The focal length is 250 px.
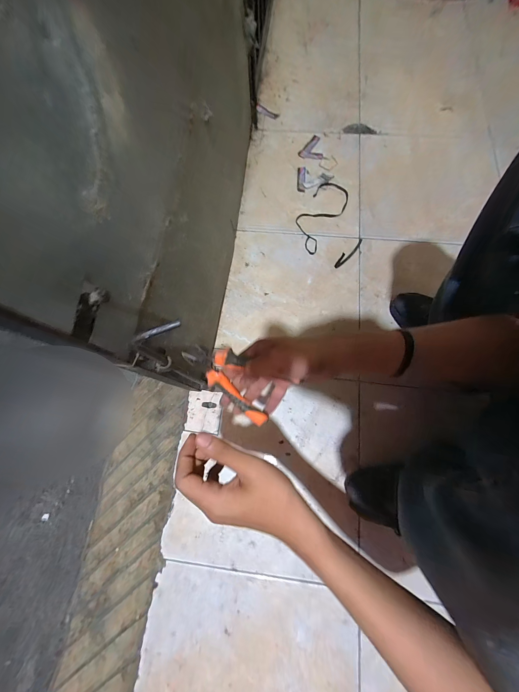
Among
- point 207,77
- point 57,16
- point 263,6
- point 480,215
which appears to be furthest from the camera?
point 263,6

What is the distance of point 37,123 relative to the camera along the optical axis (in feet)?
0.47

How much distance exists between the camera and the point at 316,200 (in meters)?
0.72

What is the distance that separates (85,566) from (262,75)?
1.61m

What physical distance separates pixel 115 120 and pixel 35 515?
841 mm

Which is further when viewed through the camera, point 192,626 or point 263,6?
point 263,6

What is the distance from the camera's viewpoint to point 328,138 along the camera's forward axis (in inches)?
31.75

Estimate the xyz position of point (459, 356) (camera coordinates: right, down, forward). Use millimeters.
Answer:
(246, 13, 307)

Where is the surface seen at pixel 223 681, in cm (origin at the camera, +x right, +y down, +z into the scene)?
(-6.4, 59.8, 44.6)

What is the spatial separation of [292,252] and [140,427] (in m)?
0.61

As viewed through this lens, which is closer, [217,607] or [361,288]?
[217,607]

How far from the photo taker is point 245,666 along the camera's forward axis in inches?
17.57

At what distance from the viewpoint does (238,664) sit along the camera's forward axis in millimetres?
447

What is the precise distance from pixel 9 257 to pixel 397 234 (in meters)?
0.80

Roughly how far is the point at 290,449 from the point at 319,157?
2.822 ft

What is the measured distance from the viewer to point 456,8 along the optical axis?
100.8 cm

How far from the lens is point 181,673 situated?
1.487 ft

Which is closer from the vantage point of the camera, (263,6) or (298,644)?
(298,644)

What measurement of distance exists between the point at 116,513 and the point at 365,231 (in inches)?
37.72

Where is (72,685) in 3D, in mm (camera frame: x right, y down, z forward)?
(-378, 687, 506)

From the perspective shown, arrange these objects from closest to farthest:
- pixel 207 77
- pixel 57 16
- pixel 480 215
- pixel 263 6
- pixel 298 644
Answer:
pixel 57 16 < pixel 480 215 < pixel 298 644 < pixel 207 77 < pixel 263 6

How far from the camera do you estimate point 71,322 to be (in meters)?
0.18

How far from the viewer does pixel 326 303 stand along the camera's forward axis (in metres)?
0.65
